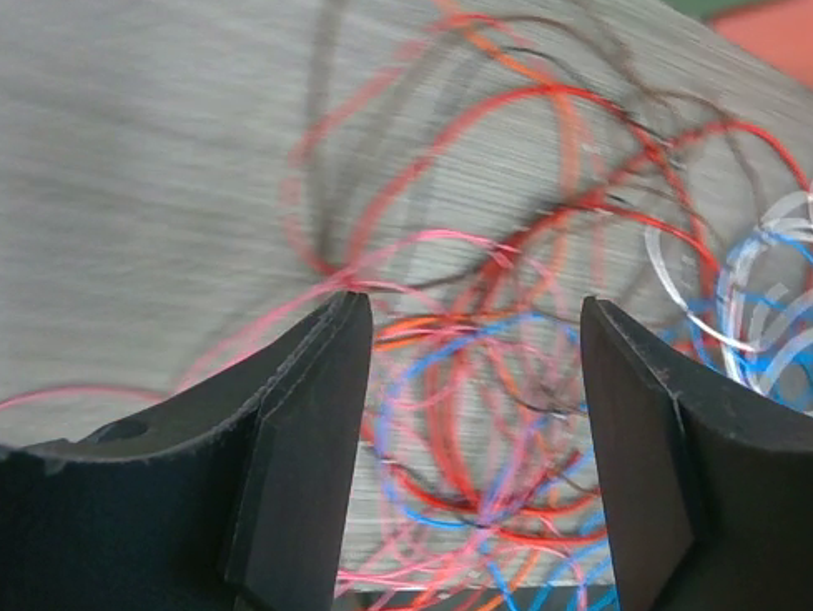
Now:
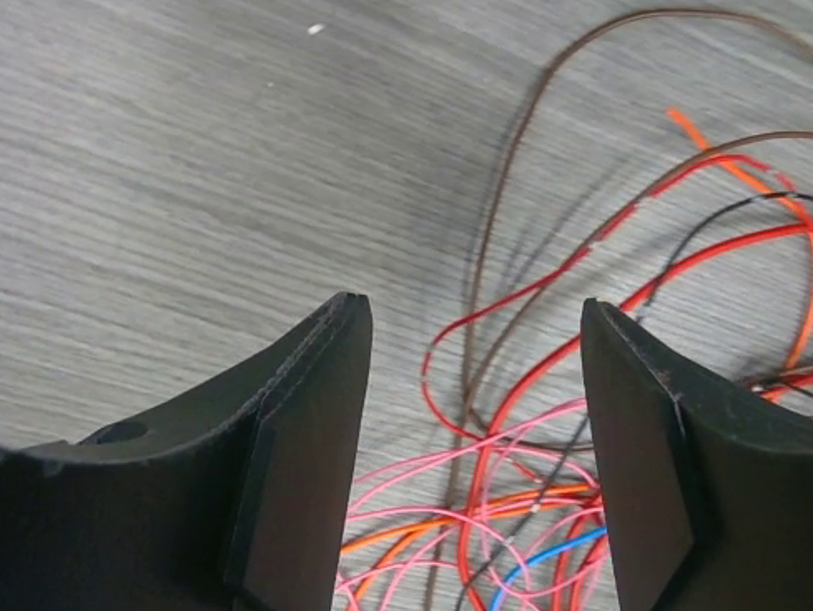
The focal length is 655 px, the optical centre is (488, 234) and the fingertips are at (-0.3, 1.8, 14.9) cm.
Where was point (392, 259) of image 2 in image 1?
[242, 138]
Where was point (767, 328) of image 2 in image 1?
[540, 172]
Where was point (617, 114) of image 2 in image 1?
[397, 16]
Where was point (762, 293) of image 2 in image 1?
[529, 145]
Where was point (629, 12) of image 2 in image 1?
out of view
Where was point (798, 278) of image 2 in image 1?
[552, 131]
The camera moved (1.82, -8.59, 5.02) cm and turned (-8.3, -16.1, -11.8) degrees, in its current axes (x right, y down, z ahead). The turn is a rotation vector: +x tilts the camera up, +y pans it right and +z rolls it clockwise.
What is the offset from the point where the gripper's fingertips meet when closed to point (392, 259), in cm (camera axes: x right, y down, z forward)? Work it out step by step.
In image 1: (242, 138)
Lens distortion: small
With the camera's turn undone = (242, 138) rotated by (8.3, 16.1, 11.8) degrees = (464, 18)
Disparity in y = 18 - 259 = -241 px
Pixels from centre = 18 - 234 = -216 px
Depth = (focal length * move down - pixels from centre * move ahead) / disparity = (655 * (-8.59) - (-216) * 5.02) / (-241) = (-5626.45 - (-1084.32)) / (-241) = -4542.13 / (-241) = 18.8 cm
Right of the camera = (x - centre x) * depth / focal length = (392 - 488) * 18.8 / 655 = -2.8 cm
Down from the camera = (y - centre y) * depth / focal length = (259 - 234) * 18.8 / 655 = 0.7 cm
Offset = (right, down, depth) - fingertips = (-2.8, 0.7, 18.8) - (-0.3, 1.8, 14.9) = (-2.5, -1.1, 3.9) cm
Between the fingers? no
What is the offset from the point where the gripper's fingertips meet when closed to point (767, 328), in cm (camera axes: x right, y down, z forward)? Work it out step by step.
In image 1: (540, 172)
Lens distortion: small
With the camera's turn undone = (540, 172) rotated by (8.3, 16.1, 11.8) degrees = (761, 100)
Disparity in y = 100 - 328 = -228 px
Pixels from centre = 100 - 234 = -134 px
Depth = (focal length * move down - pixels from centre * move ahead) / disparity = (655 * (-8.59) - (-134) * 5.02) / (-228) = (-5626.45 - (-672.68)) / (-228) = -4953.77 / (-228) = 21.7 cm
Right of the camera = (x - centre x) * depth / focal length = (767 - 488) * 21.7 / 655 = 9.2 cm
Down from the camera = (y - centre y) * depth / focal length = (328 - 234) * 21.7 / 655 = 3.1 cm
Offset = (right, down, depth) - fingertips = (9.2, 3.1, 21.7) - (-0.3, 1.8, 14.9) = (9.5, 1.3, 6.8) cm
Between the fingers? no
